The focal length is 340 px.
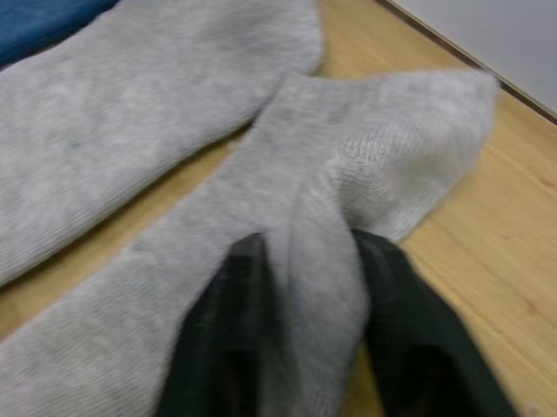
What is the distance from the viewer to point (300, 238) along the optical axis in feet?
0.28

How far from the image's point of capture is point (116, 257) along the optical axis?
0.10 m

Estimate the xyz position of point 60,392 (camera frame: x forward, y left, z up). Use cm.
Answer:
(8.3, 5.4, -4.6)

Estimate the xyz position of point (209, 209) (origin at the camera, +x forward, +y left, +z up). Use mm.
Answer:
(110, 23, -1)

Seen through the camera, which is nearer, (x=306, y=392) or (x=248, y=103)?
(x=306, y=392)

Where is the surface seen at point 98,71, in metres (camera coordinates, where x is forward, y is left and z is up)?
(0.137, 0.074, 0.055)

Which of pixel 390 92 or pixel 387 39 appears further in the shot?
pixel 387 39

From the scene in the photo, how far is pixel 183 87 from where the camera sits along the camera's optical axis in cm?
13.7

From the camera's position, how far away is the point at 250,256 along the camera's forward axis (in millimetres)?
79

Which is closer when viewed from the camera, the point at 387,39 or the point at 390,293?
the point at 390,293

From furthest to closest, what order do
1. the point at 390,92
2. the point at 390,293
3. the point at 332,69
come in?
the point at 332,69
the point at 390,92
the point at 390,293

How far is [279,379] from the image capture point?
0.08 m

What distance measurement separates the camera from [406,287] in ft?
0.22

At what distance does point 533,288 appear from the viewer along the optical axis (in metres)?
0.12

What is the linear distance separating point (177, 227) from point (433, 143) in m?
0.08

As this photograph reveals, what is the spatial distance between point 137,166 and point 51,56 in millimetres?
68

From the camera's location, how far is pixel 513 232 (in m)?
0.12

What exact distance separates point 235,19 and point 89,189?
3.85 inches

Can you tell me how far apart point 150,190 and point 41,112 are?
2.03 inches

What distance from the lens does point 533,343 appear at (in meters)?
0.11

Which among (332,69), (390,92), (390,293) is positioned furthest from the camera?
(332,69)

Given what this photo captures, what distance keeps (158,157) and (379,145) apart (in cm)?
7.7

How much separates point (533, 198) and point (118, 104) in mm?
165
